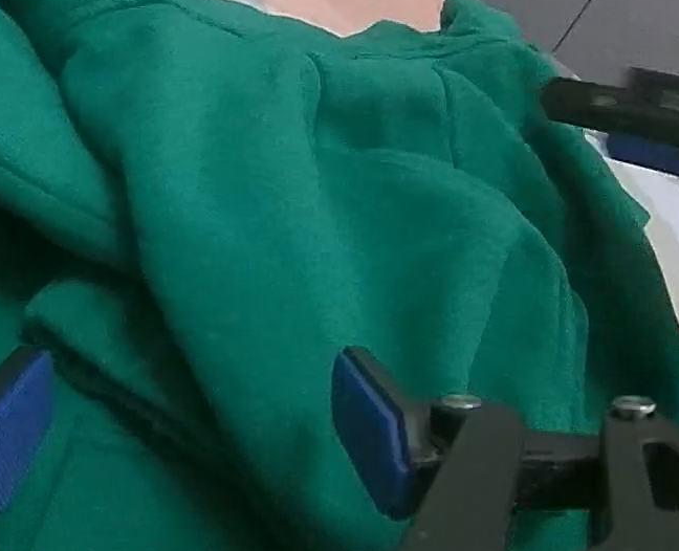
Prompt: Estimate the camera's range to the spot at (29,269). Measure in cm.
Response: roughly 23cm

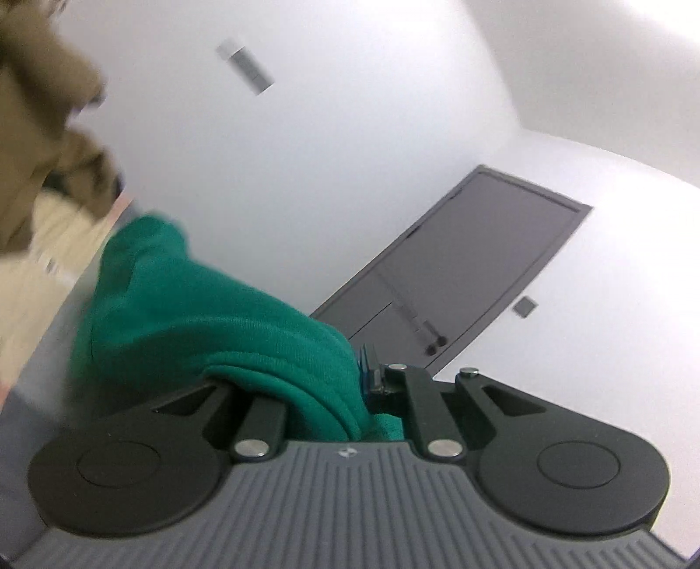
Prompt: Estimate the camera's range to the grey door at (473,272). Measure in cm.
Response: roughly 173cm

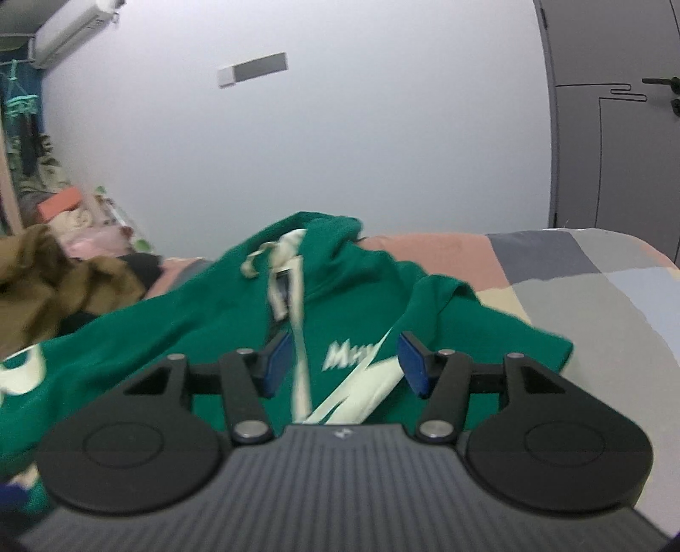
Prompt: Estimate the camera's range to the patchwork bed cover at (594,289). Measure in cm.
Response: roughly 33cm

